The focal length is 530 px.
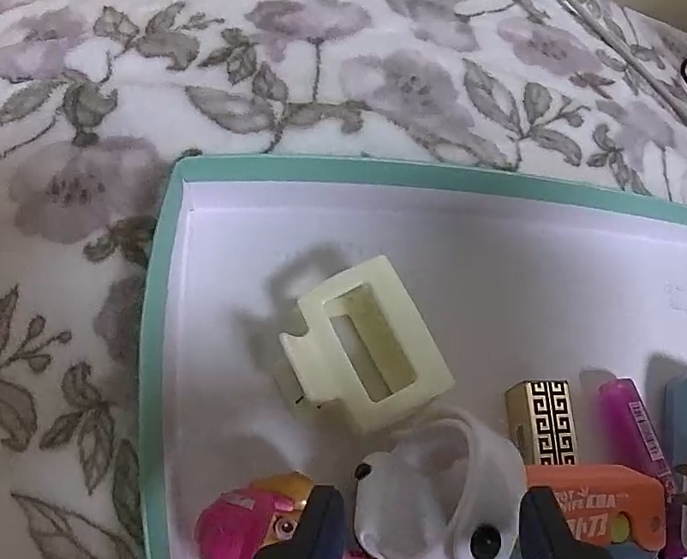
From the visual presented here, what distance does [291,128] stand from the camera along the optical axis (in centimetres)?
22.9

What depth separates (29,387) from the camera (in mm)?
169

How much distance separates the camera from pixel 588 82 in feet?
0.995

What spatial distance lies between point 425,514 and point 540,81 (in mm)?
268

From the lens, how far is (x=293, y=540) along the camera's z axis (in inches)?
3.53

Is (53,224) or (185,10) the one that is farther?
(185,10)

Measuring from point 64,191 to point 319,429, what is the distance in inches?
5.87

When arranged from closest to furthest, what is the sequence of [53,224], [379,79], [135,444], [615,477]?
[615,477] → [135,444] → [53,224] → [379,79]

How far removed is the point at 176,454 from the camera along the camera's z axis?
0.164 metres

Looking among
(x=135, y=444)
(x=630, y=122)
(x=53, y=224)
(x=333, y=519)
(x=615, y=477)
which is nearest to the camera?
(x=333, y=519)

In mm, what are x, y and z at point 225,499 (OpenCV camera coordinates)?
(-35, 60, 136)

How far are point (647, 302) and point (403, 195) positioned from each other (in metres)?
0.132

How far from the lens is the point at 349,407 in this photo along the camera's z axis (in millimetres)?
158

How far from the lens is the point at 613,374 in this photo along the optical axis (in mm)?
207

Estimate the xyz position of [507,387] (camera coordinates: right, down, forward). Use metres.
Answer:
(0.064, 0.041, 0.195)

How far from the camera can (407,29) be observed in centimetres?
28.7

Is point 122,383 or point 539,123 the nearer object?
point 122,383

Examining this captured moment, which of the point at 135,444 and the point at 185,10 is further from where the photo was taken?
the point at 185,10

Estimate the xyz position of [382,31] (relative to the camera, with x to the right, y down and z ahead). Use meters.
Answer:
(0.017, -0.145, 0.282)

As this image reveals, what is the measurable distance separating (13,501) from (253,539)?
9.9 centimetres

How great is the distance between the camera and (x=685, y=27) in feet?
1.376

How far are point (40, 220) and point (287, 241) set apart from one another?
0.357 feet

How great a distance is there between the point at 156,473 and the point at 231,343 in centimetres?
5.7
